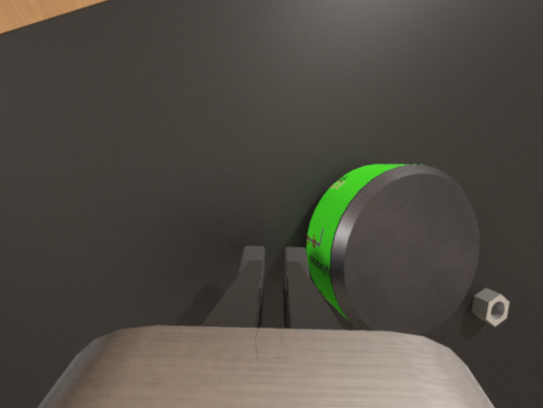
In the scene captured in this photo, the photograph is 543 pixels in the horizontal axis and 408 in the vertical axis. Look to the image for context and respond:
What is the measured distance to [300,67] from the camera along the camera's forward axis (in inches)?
5.44

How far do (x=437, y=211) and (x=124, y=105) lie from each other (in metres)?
0.147

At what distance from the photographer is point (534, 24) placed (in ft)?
0.584

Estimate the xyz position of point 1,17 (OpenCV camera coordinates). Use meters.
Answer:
(-0.769, -0.534, 0.798)

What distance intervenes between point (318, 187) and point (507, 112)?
14.4cm

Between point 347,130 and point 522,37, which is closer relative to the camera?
point 347,130

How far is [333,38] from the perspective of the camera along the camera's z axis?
0.141 metres

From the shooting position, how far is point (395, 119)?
15.7cm

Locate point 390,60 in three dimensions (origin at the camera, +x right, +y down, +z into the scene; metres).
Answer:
(0.066, -0.080, 0.152)

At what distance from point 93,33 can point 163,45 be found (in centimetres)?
2.6

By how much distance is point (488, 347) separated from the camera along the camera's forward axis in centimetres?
20.4

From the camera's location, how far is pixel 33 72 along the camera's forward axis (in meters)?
0.109

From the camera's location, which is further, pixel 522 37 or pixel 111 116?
pixel 522 37

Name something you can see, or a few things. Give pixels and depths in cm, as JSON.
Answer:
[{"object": "nut", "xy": [485, 306], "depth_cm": 18.5}, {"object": "can", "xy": [394, 247], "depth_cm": 12.5}]

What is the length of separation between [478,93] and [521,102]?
0.128 feet

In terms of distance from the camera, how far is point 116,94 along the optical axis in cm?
11.8

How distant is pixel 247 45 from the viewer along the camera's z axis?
0.130 meters

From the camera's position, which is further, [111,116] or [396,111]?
[396,111]
